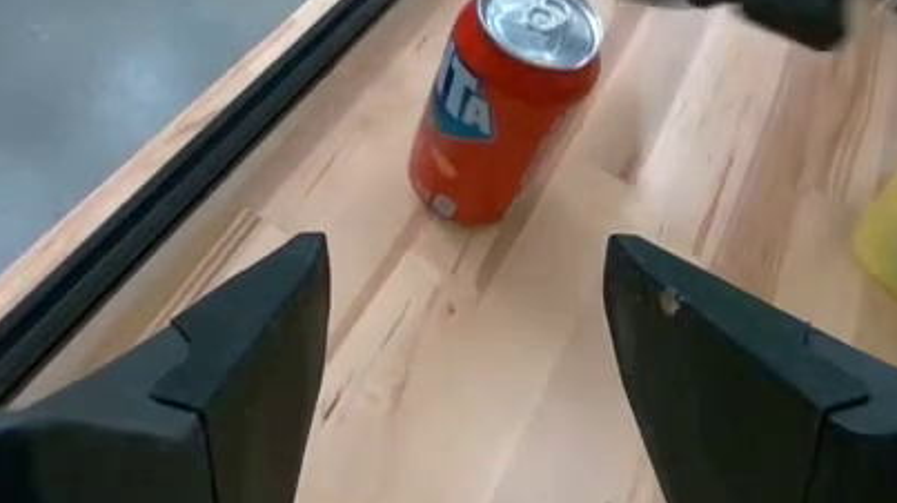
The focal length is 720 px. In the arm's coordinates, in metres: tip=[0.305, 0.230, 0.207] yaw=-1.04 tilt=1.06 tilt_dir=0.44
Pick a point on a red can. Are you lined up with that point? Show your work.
Red can: at (517, 76)
Where the gripper would land if it went straight down: below the picture
Error right in the picture ≈ 0.051 m
Error up in the picture ≈ 0.157 m
Picture right, in the arm's axes = (cos(yaw), sin(yaw)) = (cos(-1.04), sin(-1.04)) = (0.506, -0.862)
Picture up, in the arm's axes = (-sin(yaw), cos(yaw)) = (0.862, 0.506)
Move = error right × picture right + error up × picture up = 0.051 × (0.506, -0.862) + 0.157 × (0.862, 0.506) = (0.161, 0.035) m
New position = tip + move = (0.305, 0.230) + (0.161, 0.035) = (0.466, 0.265) m
Length of the move = √(0.161² + 0.035²) = 0.165 m
Lined up (within 0.02 m)? 0.165 ≥ 0.02, so no
